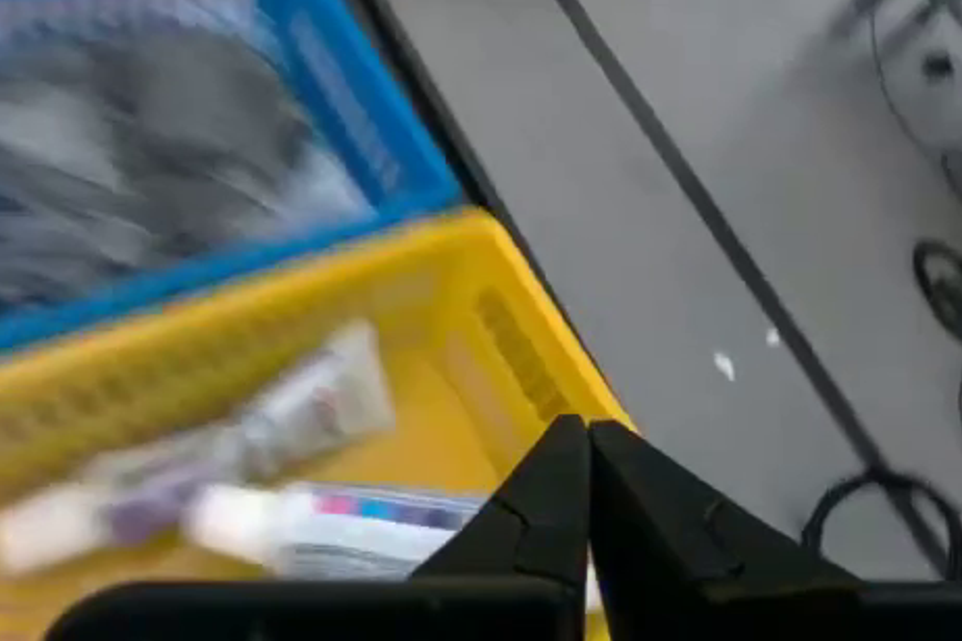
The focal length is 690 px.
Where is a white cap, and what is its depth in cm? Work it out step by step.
Location: (42, 531)
Endpoints: (36, 493), (60, 560)
Span in pixels = √((60 - 36)² + (560 - 493)²) = 71 px
Real span ≈ 1.7 cm
Depth = focal length · real span / span in pixels = 690 · 1.7 / 71 = 16.5 cm
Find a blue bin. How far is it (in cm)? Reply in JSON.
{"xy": [338, 80], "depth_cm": 20.5}
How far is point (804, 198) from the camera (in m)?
1.932
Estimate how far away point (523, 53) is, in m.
1.745
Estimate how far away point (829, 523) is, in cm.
138.0
